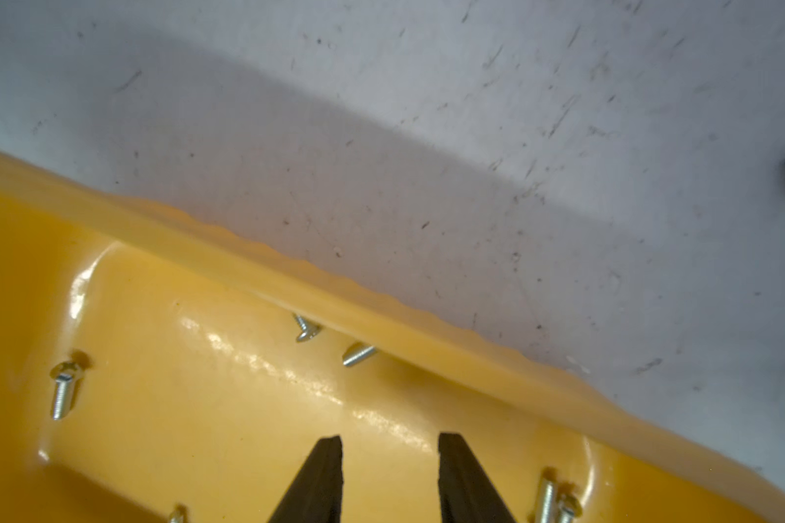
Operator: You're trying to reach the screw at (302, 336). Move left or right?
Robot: left
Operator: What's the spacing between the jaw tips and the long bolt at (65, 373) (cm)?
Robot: 13.4
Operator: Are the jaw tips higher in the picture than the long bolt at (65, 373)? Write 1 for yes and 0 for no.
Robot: 0
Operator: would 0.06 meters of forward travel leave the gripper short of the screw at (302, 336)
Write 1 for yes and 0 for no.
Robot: 0
